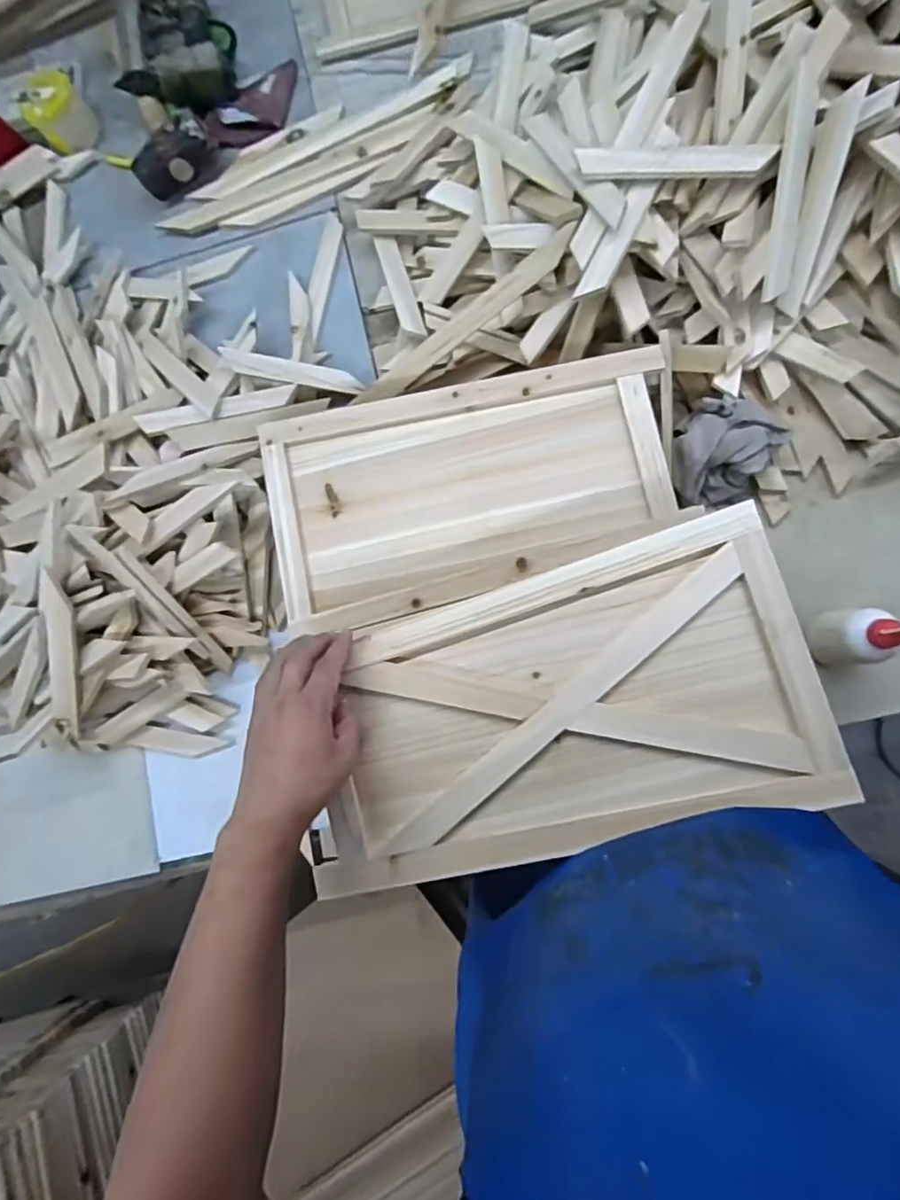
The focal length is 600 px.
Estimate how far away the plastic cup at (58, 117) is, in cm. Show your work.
Edge pixels: (33, 72), (84, 151)
True span ≈ 13.1 cm
Apparent span = sqrt((84 - 33)^2 + (151 - 72)^2) = 94 px
Depth = focal length * true span / apparent span = 600 * 13.1 / 94 = 83.6 cm
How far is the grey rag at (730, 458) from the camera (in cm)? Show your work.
Edge pixels: (673, 441), (786, 440)
True span ≈ 12.7 cm
Apparent span = sqrt((786 - 673)^2 + (441 - 440)^2) = 113 px
Depth = focal length * true span / apparent span = 600 * 12.7 / 113 = 67.4 cm
